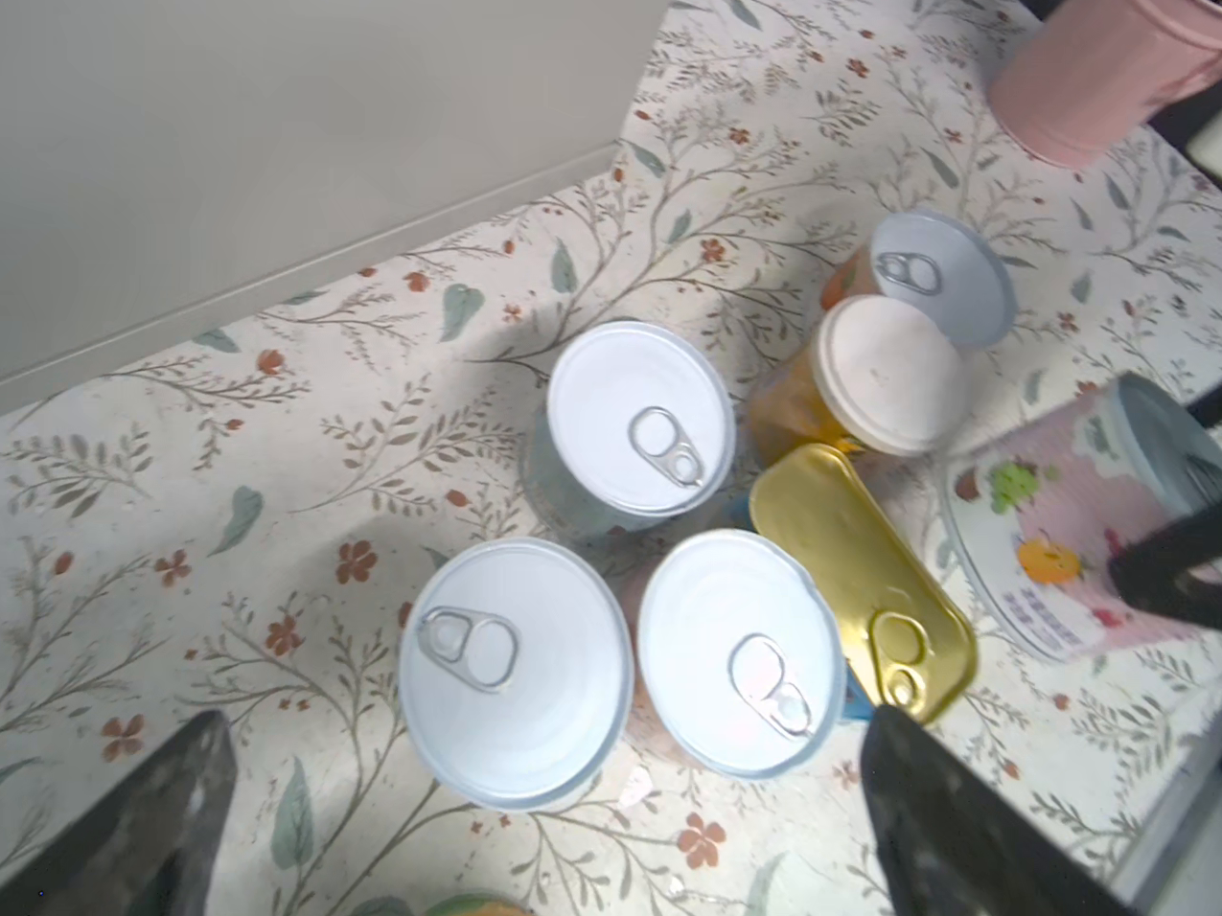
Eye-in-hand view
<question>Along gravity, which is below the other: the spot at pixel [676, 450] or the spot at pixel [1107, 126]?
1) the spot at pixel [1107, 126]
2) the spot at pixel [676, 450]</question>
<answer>1</answer>
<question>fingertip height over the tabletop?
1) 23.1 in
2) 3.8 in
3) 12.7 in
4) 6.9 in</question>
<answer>4</answer>
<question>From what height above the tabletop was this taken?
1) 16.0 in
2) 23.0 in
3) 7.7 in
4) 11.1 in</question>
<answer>4</answer>
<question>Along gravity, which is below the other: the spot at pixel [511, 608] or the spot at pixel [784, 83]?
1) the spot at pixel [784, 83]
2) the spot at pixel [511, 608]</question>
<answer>1</answer>
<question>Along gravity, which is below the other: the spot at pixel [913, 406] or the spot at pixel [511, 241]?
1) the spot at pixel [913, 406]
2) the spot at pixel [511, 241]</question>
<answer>2</answer>
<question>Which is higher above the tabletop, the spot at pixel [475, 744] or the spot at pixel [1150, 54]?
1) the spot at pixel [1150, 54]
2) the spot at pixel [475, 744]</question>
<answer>1</answer>
